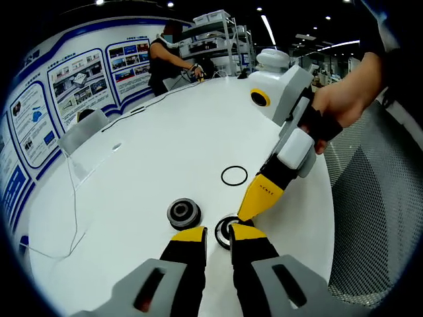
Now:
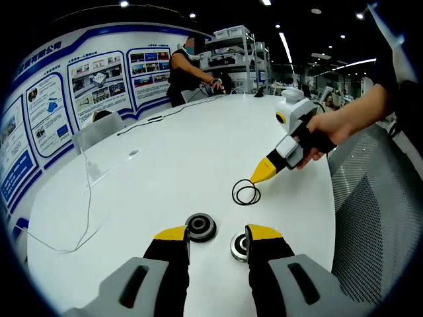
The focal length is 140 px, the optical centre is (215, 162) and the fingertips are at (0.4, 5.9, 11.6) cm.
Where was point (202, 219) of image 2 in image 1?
[184, 205]
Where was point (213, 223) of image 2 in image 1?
[197, 208]
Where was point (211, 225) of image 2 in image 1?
[195, 211]
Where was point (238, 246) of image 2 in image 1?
[225, 231]
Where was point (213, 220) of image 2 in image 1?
[196, 205]
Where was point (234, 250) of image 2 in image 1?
[221, 237]
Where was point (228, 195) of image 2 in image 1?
[216, 178]
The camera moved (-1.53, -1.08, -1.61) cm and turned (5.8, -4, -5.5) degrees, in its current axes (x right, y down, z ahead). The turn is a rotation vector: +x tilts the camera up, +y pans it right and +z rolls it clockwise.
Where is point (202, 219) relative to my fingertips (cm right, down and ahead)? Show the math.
Match in image 1: (184, 205)
Lens distortion: small
With the camera's turn undone = (184, 205) rotated by (-5.8, 4, 5.5) degrees = (188, 217)
Parallax in x = 188 - 202 = -14 px
Pixels from centre = 188 - 215 = -27 px
Depth = (focal length * move right - pixels from centre * move ahead) / parallax = (140 * (-1.53) - (-27) * (-1.61)) / (-14) = (-214.2 - 43.47) / (-14) = -257.67 / (-14) = 18.4 cm
Right of the camera: about -1.9 cm
Down from the camera: about 8.1 cm
From the fingertips = (right, down, depth) - fingertips = (-1.9, 8.1, 18.4) - (0.4, 5.9, 11.6) = (-2.3, 2.2, 6.8) cm
Between the fingers? no
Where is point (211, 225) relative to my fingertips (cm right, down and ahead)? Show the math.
Match in image 1: (195, 211)
Lens distortion: too large to triangulate
Estimated depth: about 17.8 cm
Right of the camera: about -0.6 cm
Down from the camera: about 8.7 cm
From the fingertips = (right, down, depth) - fingertips = (-0.6, 8.7, 17.8) - (0.4, 5.9, 11.6) = (-1.0, 2.8, 6.2) cm
Between the fingers? no
